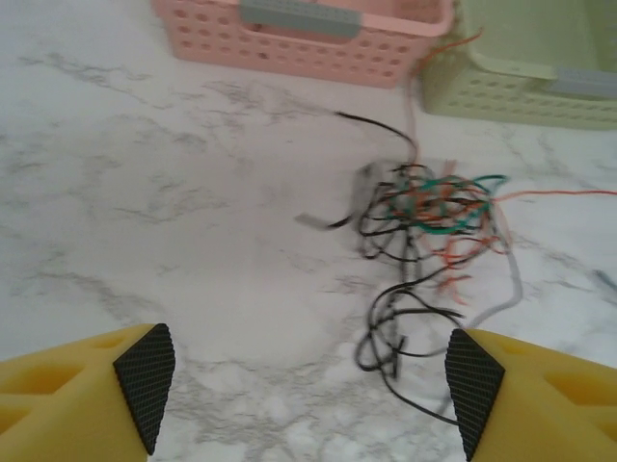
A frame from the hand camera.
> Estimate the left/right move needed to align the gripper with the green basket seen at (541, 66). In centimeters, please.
Around 15.6 centimeters right.
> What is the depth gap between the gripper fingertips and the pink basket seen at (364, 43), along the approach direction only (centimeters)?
Something like 23.6 centimeters.
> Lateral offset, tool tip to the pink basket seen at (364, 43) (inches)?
From here, 1.4 inches right.
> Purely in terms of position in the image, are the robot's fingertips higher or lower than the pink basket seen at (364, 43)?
In the image, the robot's fingertips appear lower than the pink basket seen at (364, 43).
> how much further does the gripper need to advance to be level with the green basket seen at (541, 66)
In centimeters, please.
Around 21.2 centimeters forward.
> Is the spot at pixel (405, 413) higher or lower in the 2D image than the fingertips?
In the 2D image, the spot at pixel (405, 413) appears lower than the fingertips.
